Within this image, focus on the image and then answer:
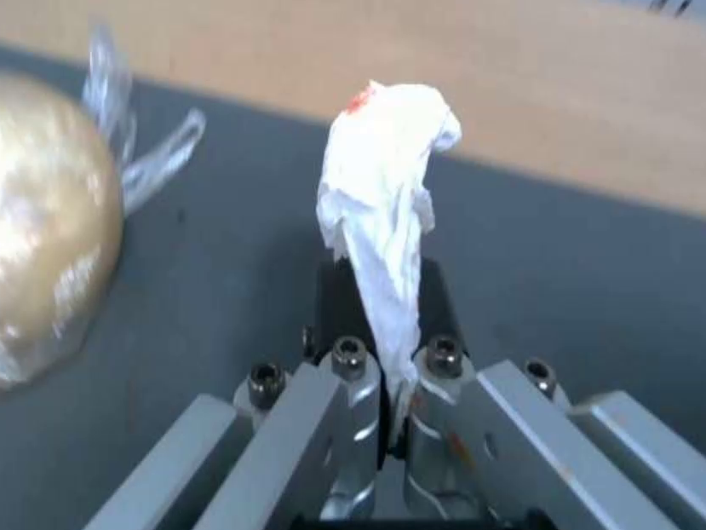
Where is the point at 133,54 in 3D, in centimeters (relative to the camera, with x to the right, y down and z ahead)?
(-13.0, -9.3, 23.6)

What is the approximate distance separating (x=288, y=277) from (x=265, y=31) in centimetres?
16.0

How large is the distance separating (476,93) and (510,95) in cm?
2.4

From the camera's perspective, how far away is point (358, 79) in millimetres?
257

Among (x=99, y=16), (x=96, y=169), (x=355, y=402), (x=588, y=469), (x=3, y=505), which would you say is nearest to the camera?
(x=588, y=469)

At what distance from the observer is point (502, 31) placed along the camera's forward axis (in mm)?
325

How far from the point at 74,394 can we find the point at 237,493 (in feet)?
0.34

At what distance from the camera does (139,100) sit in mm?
214

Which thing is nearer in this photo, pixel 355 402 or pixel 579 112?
pixel 355 402

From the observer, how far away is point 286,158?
0.21 metres

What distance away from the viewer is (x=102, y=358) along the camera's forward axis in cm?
14.2

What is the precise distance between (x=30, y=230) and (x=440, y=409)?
12.8 cm

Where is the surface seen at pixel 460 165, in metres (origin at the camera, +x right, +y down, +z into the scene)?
(0.059, -0.041, 0.228)

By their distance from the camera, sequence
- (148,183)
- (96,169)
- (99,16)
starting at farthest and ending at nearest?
(99,16) > (148,183) > (96,169)

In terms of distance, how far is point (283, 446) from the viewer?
70mm

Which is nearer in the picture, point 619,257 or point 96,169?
point 96,169

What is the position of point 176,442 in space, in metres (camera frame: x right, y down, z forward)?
(-0.031, 0.024, 0.072)

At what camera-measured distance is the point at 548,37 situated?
1.091ft

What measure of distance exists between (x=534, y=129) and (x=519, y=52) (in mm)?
79

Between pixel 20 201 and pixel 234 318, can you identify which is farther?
pixel 234 318

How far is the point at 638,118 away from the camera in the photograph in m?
0.29

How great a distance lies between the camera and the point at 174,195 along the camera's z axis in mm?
185

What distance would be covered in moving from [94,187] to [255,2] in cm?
19.4
